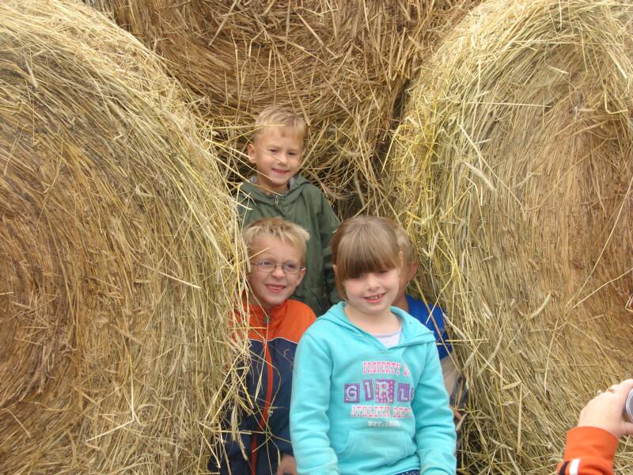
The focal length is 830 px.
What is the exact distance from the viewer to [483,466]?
113 inches

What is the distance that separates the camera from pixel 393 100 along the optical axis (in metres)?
3.36

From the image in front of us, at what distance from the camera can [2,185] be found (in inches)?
90.7

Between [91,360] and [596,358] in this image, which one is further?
[596,358]

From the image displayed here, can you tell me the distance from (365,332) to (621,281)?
3.44ft

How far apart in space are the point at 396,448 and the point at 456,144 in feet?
3.37

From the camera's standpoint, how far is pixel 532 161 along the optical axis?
283 centimetres

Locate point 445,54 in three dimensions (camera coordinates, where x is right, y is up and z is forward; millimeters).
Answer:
(484, 685, 3088)

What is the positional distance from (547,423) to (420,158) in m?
0.99

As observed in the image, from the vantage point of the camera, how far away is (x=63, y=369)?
7.85ft

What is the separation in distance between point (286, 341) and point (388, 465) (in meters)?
0.58

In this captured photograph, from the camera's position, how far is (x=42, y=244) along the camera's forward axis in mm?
2367

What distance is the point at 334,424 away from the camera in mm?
2369

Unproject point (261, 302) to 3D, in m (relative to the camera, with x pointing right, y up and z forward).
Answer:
(-0.19, -0.22, 2.79)

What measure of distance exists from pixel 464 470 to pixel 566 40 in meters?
1.50

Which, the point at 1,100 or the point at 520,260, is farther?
the point at 520,260

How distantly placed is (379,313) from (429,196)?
54 cm

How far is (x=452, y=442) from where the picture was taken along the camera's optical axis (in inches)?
94.8

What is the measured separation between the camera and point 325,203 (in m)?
3.22

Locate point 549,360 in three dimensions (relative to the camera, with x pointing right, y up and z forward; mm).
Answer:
(782, -413, 2773)

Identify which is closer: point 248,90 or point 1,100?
point 1,100
